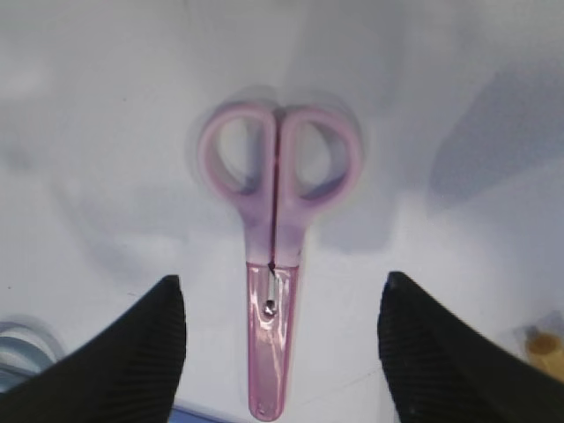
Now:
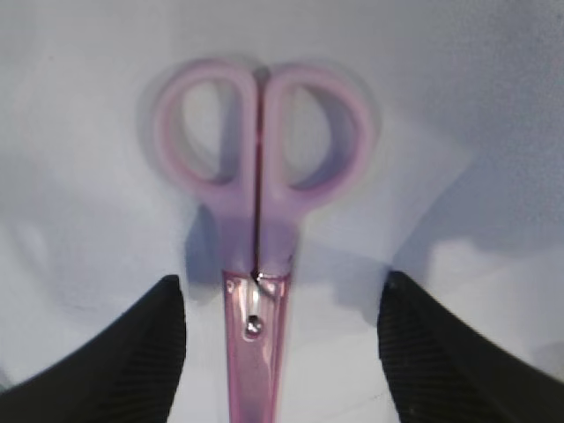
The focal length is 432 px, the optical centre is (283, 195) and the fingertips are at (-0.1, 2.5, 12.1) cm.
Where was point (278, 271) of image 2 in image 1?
[290, 263]
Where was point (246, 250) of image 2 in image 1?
[265, 246]
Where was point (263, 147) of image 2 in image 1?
[279, 167]
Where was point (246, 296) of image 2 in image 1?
[264, 284]
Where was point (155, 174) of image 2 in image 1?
[197, 188]
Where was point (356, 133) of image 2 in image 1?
[349, 157]
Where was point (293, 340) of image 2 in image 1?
[301, 323]
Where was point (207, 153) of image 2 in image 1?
[237, 172]
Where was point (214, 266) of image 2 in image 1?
[241, 259]
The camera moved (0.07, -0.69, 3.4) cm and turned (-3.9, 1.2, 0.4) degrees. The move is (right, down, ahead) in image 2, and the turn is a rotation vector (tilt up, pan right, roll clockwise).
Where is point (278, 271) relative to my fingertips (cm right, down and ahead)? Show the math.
Same point in image 1: (290, 263)
Lens distortion: small
Corrected for the turn = (290, 263) rotated by (3.9, -1.2, -0.4) degrees = (281, 233)
Disparity in y = 233 - 271 = -38 px
Pixels from centre = 233 - 195 = 38 px
Depth = (focal length · move down - pixels from centre · move ahead) / disparity = (432 · (-0.69) - 38 · 3.4) / (-38) = (-298.08 - 129.2) / (-38) = -427.28 / (-38) = 11.2 cm
Right of the camera = (x - centre x) · depth / focal length = (278 - 283) · 11.2 / 432 = -0.1 cm
Down from the camera = (y - centre y) · depth / focal length = (271 - 195) · 11.2 / 432 = 2.0 cm
From the fingertips = (right, down, depth) - fingertips = (-0.1, 2.0, 11.2) - (-0.1, 2.5, 12.1) = (0.0, -0.5, -0.9) cm
Would the fingertips close on that exact spot? yes
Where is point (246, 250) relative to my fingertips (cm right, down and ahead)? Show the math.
Same point in image 1: (265, 246)
Lens distortion: small
Corrected for the turn = (265, 246) rotated by (3.9, -1.2, -0.4) degrees = (256, 217)
Disparity in y = 217 - 250 = -33 px
Pixels from centre = 217 - 195 = 22 px
Depth = (focal length · move down - pixels from centre · move ahead) / disparity = (432 · (-0.69) - 22 · 3.4) / (-33) = (-298.08 - 74.8) / (-33) = -372.88 / (-33) = 11.3 cm
Right of the camera = (x - centre x) · depth / focal length = (246 - 283) · 11.3 / 432 = -1.0 cm
Down from the camera = (y - centre y) · depth / focal length = (250 - 195) · 11.3 / 432 = 1.4 cm
From the fingertips = (right, down, depth) - fingertips = (-1.0, 1.4, 11.3) - (-0.1, 2.5, 12.1) = (-0.9, -1.1, -0.8) cm
Would the fingertips close on that exact spot? maybe
